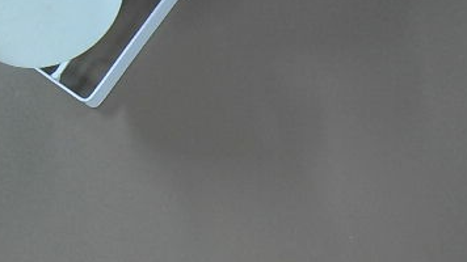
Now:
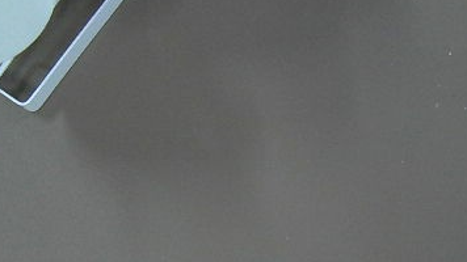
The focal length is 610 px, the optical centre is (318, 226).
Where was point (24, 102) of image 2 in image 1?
[86, 98]
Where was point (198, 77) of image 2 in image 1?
[260, 72]
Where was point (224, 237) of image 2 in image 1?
[287, 236]
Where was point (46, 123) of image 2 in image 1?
[107, 119]
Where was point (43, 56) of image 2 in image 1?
[105, 51]
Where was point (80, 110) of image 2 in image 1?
[141, 106]
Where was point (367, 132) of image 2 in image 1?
[434, 128]
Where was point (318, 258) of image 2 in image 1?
[382, 258]
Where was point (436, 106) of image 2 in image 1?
out of view
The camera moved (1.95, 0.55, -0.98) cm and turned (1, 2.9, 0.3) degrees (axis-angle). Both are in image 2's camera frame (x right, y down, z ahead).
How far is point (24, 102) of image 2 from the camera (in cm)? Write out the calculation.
In image 1: (86, 98)
Lens distortion: small
With the camera's turn undone = (86, 98) rotated by (-1, -2.9, -0.3) degrees = (50, 108)
Disparity in x = 50 - 24 = 26 px
Pixels from centre = 50 - 318 = -268 px
Depth = (focal length × move right - pixels from centre × move ahead) / disparity = (610 × 1.95 - (-268) × (-0.98)) / 26 = (1189.5 - 262.64) / 26 = 926.86 / 26 = 35.6 cm
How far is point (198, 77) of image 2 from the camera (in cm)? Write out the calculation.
In image 1: (260, 72)
Lens distortion: small
With the camera's turn undone = (260, 72) rotated by (-1, -2.9, -0.3) degrees = (228, 83)
Disparity in x = 228 - 198 = 30 px
Pixels from centre = 228 - 318 = -90 px
Depth = (focal length × move right - pixels from centre × move ahead) / disparity = (610 × 1.95 - (-90) × (-0.98)) / 30 = (1189.5 - 88.2) / 30 = 1101.3 / 30 = 36.7 cm
